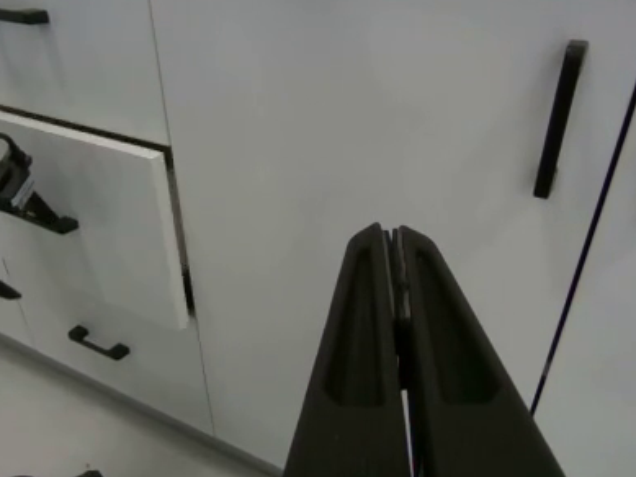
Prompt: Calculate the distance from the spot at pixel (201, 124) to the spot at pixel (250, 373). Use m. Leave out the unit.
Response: 0.321

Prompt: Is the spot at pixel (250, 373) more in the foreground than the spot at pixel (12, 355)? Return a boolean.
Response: true

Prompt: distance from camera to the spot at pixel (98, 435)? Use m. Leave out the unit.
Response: 0.860

